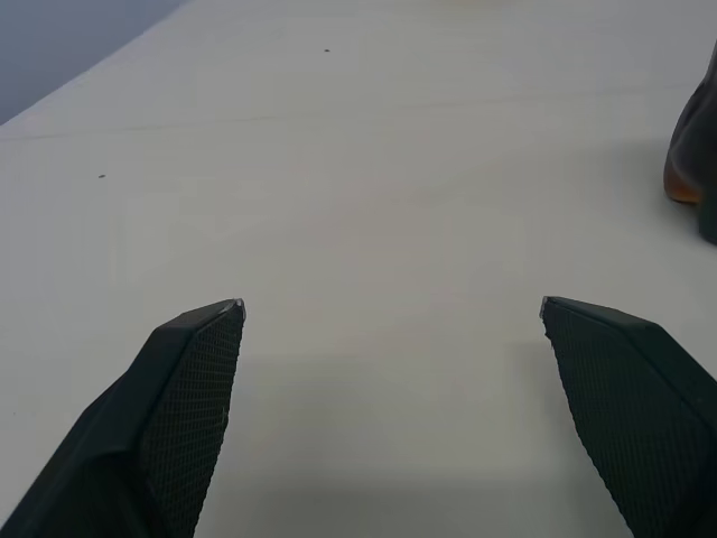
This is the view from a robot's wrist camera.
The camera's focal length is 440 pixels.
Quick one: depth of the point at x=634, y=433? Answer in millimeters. ~68 millimeters.
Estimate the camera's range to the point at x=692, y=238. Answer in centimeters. ~14.7 centimeters.
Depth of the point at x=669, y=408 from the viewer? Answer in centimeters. ~6.2 centimeters.
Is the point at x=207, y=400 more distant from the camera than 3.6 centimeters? Yes.
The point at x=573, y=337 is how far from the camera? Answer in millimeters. ~88 millimeters.
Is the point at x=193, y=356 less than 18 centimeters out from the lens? Yes.
